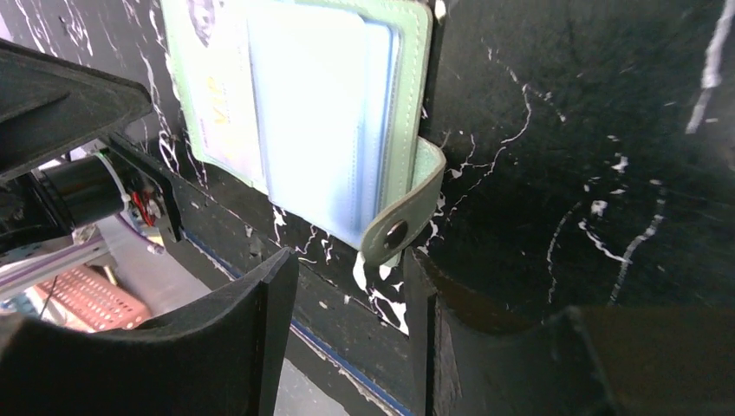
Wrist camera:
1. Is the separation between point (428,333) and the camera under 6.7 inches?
yes
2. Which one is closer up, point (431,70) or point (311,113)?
point (431,70)
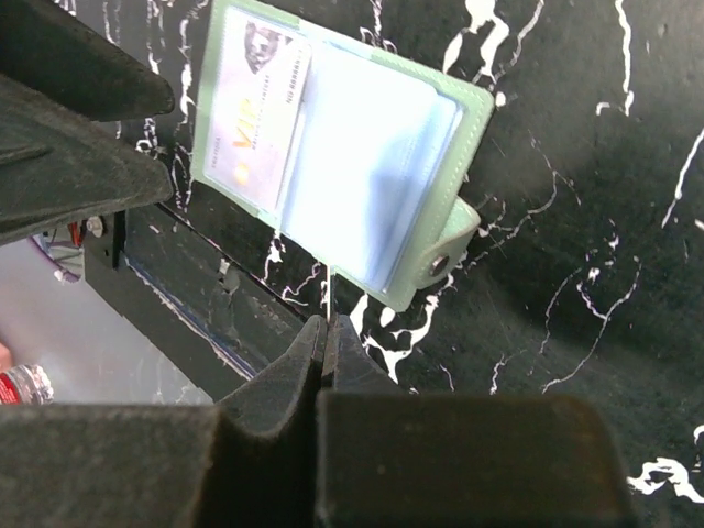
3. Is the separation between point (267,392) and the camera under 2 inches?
no
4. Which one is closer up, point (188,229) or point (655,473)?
point (655,473)
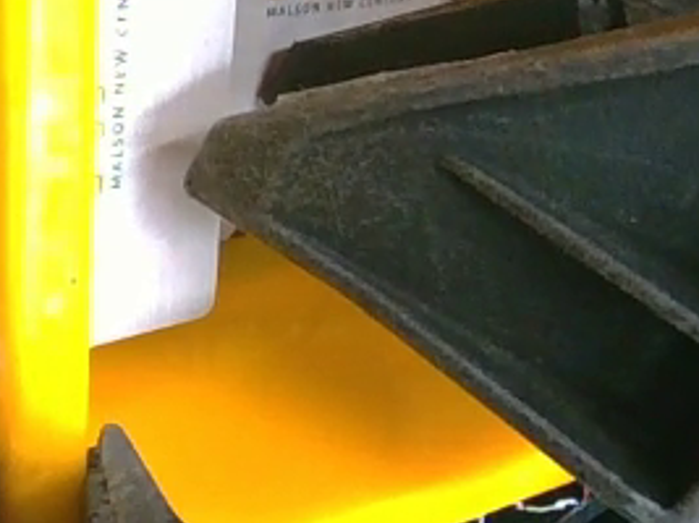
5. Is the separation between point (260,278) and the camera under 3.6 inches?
no
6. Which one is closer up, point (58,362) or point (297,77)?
point (58,362)
